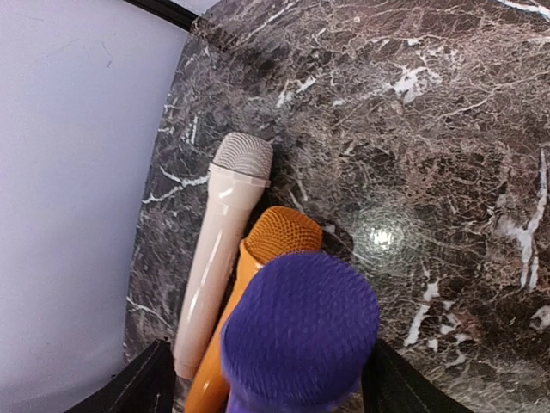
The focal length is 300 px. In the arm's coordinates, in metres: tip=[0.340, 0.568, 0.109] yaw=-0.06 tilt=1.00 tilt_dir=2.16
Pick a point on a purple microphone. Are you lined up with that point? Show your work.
Purple microphone: at (301, 331)
Where the gripper would land if lowered vertically: (375, 326)
Gap right in the picture ≈ 0.016 m (as if seen from straight overhead; perspective puts the point's pixel left of the landing spot)
Gap up in the picture ≈ 0.011 m
Picture right, in the arm's axes = (cos(yaw), sin(yaw)) = (cos(-0.06), sin(-0.06)) = (0.998, -0.060)
Picture up, in the arm's axes = (-sin(yaw), cos(yaw)) = (0.060, 0.998)
Move = gap right × picture right + gap up × picture up = 0.016 × (0.998, -0.060) + 0.011 × (0.060, 0.998) = (0.017, 0.010) m
New position = tip + move = (0.340, 0.568) + (0.017, 0.010) = (0.357, 0.578) m
Distance to move = √(0.017² + 0.010²) = 0.01972 m
Lined up (within 0.02 m)? 0.01972 < 0.02, so yes
